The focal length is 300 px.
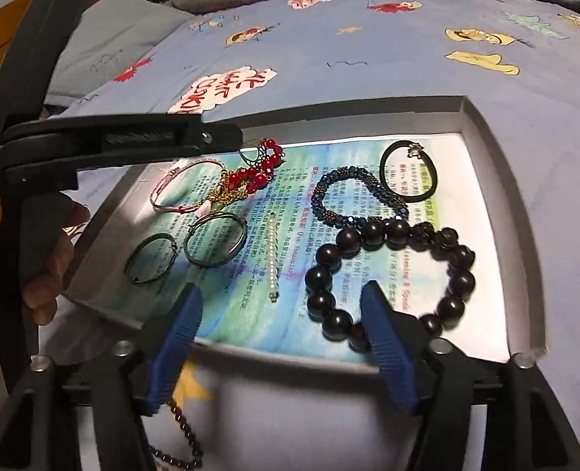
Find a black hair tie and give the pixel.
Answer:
[410,170]

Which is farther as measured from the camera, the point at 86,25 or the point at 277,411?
the point at 86,25

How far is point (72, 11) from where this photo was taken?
76 millimetres

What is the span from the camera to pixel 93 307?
0.152 metres

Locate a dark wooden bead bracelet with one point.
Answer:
[391, 275]

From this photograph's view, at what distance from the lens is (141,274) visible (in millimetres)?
207

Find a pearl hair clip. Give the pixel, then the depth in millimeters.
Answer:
(273, 258), 179 millimeters

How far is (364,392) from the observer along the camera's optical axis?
0.122 meters

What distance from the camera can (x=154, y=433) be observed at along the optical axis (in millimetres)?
139

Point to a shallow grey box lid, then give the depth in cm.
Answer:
(505, 170), 13.6 cm

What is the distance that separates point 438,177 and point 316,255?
0.102 metres

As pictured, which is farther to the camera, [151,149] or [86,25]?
[86,25]

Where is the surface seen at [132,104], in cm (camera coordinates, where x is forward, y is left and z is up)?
(44.6, 27.9, 22.8)

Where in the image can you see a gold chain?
(223,196)

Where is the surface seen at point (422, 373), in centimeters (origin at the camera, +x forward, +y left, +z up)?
(7.1, -3.6, -3.8)

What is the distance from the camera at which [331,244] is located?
0.167 m

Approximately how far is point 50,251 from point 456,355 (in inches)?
6.77

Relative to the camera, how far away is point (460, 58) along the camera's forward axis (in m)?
0.297

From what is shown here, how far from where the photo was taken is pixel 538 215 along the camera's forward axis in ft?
0.480

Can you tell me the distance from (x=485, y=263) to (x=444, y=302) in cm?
4.0

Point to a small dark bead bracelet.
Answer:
(184, 447)

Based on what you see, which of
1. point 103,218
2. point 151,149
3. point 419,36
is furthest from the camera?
point 419,36
